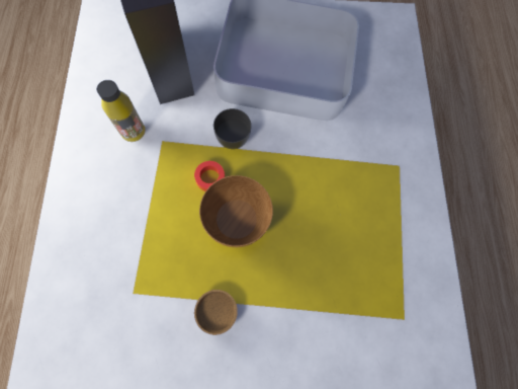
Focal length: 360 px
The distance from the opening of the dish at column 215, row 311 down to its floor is 17 mm.
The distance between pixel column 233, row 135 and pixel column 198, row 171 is 97 mm.
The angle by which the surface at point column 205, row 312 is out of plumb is 90 deg.
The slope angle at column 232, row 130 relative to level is 0 deg.
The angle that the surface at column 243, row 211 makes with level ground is 0 deg.
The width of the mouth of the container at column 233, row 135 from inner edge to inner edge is 63 mm.
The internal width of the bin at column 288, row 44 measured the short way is 195 mm.
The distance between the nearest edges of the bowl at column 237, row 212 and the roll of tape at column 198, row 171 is 12 mm.
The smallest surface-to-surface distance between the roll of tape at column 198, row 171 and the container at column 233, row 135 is 35 mm.
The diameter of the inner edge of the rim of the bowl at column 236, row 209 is 109 mm.
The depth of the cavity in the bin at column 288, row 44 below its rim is 60 mm.
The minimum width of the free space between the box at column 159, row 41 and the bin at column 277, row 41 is 41 mm.
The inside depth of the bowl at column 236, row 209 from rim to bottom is 58 mm.
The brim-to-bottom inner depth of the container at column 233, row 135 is 32 mm.
